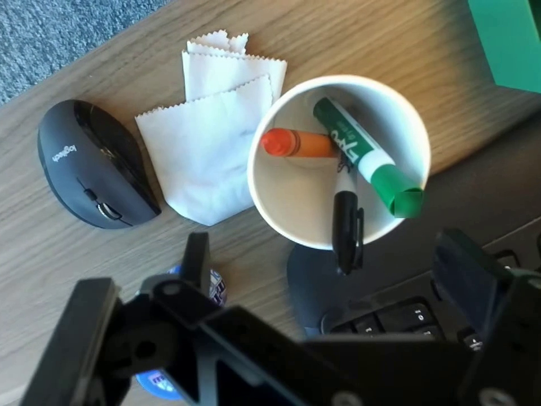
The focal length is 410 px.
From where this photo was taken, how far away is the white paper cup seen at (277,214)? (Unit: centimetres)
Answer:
23.0
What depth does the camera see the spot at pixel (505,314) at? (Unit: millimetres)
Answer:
99
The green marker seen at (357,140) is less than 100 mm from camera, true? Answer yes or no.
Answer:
no
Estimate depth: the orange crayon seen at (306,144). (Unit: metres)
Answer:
0.231
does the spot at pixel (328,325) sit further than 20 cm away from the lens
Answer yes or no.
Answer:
yes
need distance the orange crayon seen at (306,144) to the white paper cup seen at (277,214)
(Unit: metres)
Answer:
0.042
